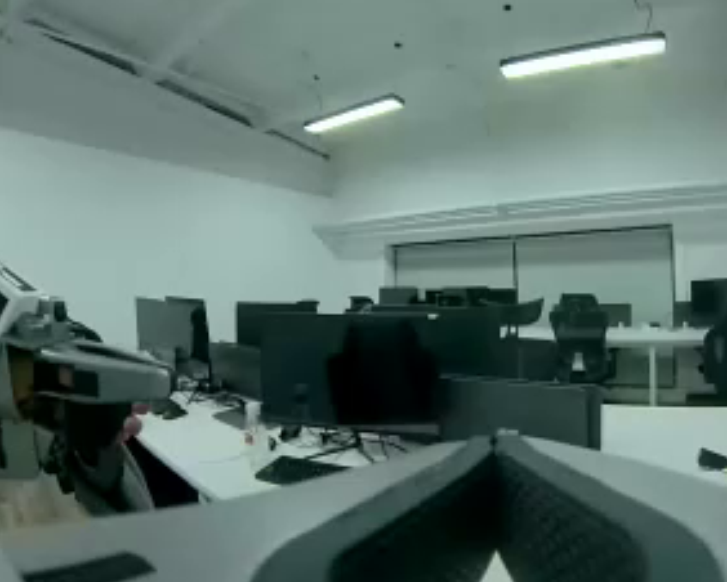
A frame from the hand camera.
Find out if the point at (x=197, y=271) is farther than 2.4 m from the camera
[A] Yes
[B] No
[A] Yes
How big is the depth gap between the point at (x=155, y=145) and the point at (x=225, y=348)?
[A] 3.62 m
[B] 6.47 m
[C] 2.02 m
[D] 1.13 m
[C] 2.02 m
Where along the depth axis is the point at (x=174, y=75), counting from the camera?
[A] 5.75 m
[B] 3.82 m
[B] 3.82 m
Is the point at (x=179, y=333) nearer to the camera than the point at (x=302, y=140), or the other way round?
[A] the point at (x=179, y=333)
[B] the point at (x=302, y=140)
[A] the point at (x=179, y=333)
Estimate the camera's range to the point at (x=349, y=261).
[A] 10.27 m
[B] 17.70 m
[C] 5.96 m
[C] 5.96 m
